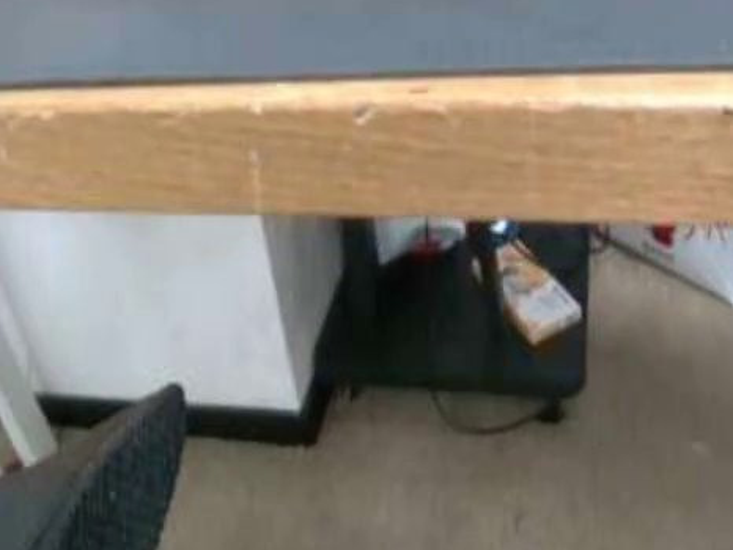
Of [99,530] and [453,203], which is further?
[453,203]

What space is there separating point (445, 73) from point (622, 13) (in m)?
0.043

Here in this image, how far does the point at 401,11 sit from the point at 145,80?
0.063 meters

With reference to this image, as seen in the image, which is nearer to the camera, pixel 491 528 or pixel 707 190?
pixel 707 190

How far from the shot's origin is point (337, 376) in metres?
1.170

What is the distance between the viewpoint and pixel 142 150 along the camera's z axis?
7.45 inches

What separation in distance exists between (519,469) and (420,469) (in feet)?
0.469

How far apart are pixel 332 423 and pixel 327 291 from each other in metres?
0.160

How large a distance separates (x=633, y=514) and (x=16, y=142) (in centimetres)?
94.0

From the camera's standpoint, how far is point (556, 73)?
6.47 inches

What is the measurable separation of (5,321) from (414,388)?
0.637 metres

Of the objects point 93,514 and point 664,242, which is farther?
point 664,242

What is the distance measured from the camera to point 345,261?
117.2 cm

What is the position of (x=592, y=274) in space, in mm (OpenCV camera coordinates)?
(395, 0, 1314)

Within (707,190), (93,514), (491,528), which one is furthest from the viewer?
(491,528)

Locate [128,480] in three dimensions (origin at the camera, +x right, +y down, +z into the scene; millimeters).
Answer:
(-32, 21, 106)

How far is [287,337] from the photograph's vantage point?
1103 millimetres

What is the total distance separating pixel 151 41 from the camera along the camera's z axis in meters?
0.206

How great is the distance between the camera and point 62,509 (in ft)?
0.301

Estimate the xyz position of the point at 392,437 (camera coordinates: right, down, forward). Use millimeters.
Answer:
(41, 186, 1146)

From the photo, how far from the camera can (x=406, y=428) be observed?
45.48 inches

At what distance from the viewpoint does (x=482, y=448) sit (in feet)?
3.614

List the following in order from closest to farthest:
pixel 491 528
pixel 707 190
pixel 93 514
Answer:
pixel 93 514, pixel 707 190, pixel 491 528
